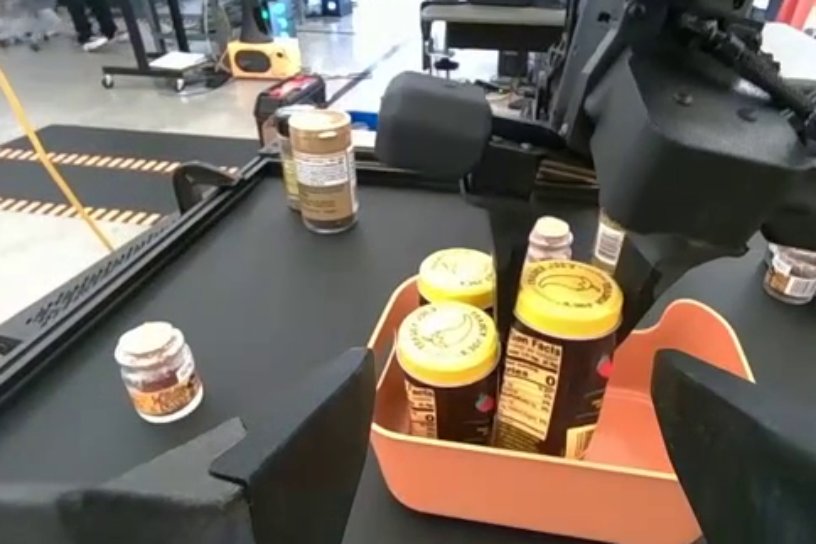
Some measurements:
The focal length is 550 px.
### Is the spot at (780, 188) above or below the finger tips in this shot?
above

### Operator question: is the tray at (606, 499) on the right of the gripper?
yes

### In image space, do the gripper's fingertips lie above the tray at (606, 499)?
yes

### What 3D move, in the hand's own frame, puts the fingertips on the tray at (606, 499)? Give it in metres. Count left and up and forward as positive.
[-0.055, -0.123, +0.107]

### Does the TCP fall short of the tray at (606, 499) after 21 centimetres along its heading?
no

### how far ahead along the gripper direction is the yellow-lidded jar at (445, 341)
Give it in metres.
0.137

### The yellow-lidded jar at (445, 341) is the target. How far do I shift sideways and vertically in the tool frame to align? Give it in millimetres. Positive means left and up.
[+19, -56]

